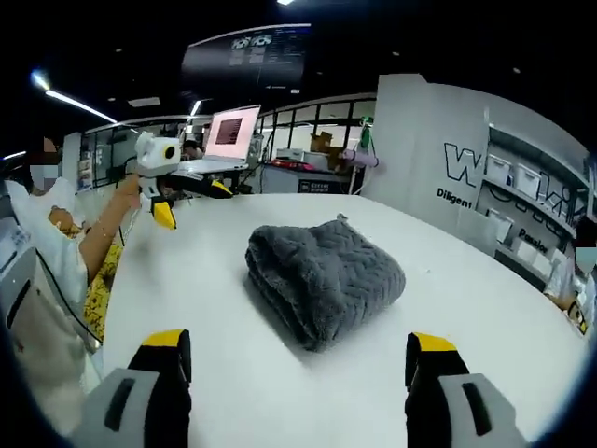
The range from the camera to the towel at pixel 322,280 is 198 mm.
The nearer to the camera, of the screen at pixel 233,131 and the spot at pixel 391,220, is the screen at pixel 233,131.
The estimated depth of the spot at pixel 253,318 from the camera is 224 mm.
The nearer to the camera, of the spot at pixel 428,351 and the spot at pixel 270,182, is the spot at pixel 428,351.
